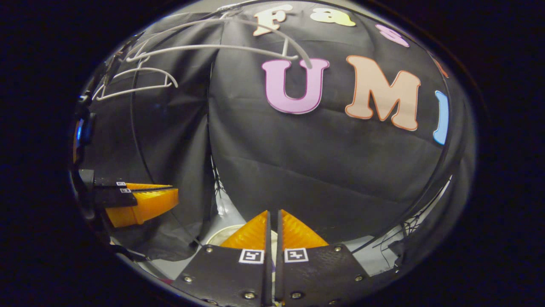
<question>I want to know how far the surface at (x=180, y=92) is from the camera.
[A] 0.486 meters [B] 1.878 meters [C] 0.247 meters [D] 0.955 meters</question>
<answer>[A]</answer>
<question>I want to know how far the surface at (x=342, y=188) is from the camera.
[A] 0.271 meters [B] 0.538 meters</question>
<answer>[B]</answer>
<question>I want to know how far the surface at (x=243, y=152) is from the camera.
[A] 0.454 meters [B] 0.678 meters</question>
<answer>[B]</answer>
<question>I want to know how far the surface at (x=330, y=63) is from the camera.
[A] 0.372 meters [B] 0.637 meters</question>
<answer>[A]</answer>
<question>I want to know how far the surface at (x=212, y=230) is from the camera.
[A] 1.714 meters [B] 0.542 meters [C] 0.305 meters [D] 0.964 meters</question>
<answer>[D]</answer>
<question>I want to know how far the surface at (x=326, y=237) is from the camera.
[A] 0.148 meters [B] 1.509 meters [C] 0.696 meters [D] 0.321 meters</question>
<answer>[C]</answer>
